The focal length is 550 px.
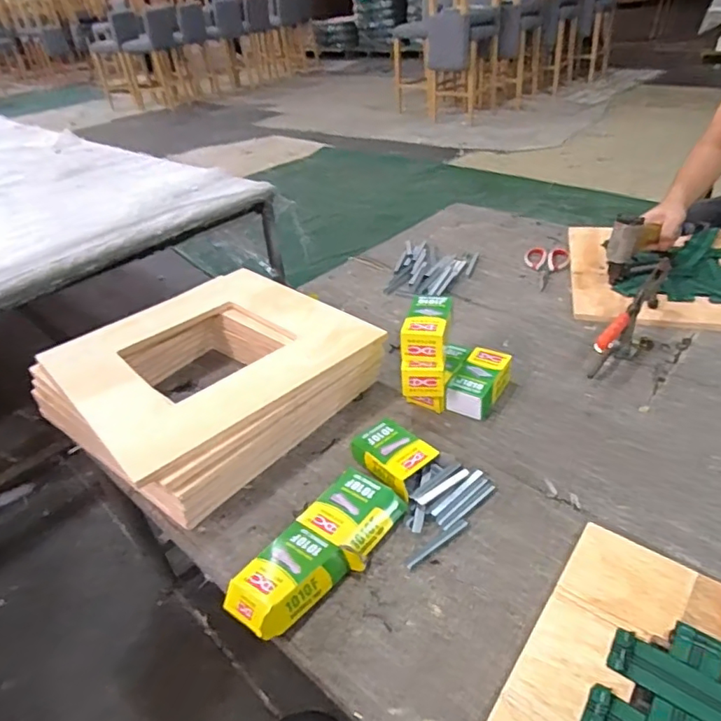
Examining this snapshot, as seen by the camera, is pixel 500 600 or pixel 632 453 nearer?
pixel 500 600

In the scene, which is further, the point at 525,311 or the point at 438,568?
the point at 525,311

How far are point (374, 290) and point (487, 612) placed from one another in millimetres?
763

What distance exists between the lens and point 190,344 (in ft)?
3.386

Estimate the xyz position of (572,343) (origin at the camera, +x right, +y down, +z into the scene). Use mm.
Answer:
(389, -31, 1009)

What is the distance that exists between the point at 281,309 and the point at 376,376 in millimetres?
216

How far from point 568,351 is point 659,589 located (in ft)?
1.541

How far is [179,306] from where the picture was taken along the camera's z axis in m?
1.035

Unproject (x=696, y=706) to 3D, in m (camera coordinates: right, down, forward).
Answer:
(0.308, 0.318, 0.506)

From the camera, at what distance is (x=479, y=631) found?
600 millimetres

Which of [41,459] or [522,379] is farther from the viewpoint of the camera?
[41,459]

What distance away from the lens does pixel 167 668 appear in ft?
3.693

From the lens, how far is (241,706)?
1067 mm

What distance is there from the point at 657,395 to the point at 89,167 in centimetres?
184.6

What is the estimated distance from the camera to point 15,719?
107.1 cm

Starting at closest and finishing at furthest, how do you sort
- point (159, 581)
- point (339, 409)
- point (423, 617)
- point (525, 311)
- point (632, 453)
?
point (423, 617), point (632, 453), point (339, 409), point (525, 311), point (159, 581)

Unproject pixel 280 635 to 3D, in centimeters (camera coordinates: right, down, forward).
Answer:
(-8.8, 30.1, 60.3)

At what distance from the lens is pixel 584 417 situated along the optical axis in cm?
85.9

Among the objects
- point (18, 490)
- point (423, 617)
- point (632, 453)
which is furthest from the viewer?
point (18, 490)

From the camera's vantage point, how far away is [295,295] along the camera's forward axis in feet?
3.448

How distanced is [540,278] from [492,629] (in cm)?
81.8

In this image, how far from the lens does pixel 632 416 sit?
2.784 ft

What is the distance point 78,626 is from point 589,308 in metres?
1.300
